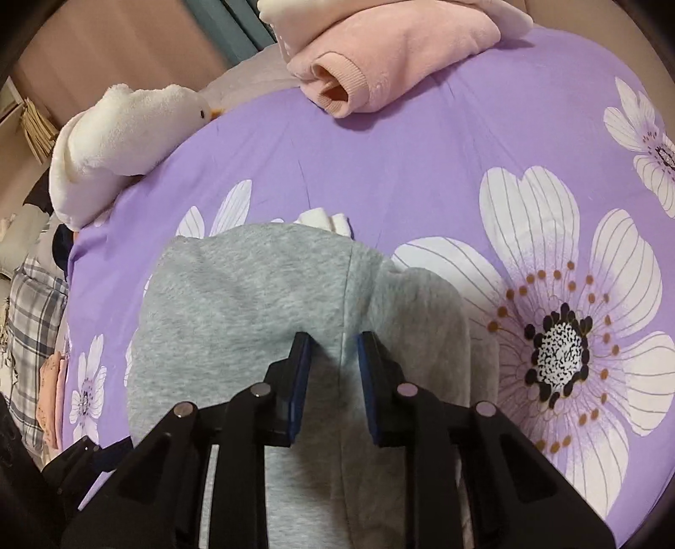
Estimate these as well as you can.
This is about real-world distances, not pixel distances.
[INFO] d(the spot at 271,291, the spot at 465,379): 4.0 in.
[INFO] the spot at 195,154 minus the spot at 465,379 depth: 6.8 in.
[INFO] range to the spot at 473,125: 6.3 in.
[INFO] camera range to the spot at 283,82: 12.8 in.
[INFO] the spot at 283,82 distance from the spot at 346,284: 15.3 in.
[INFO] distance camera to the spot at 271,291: 5.0 in.
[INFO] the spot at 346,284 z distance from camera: 4.7 in.
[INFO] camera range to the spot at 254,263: 5.5 in.
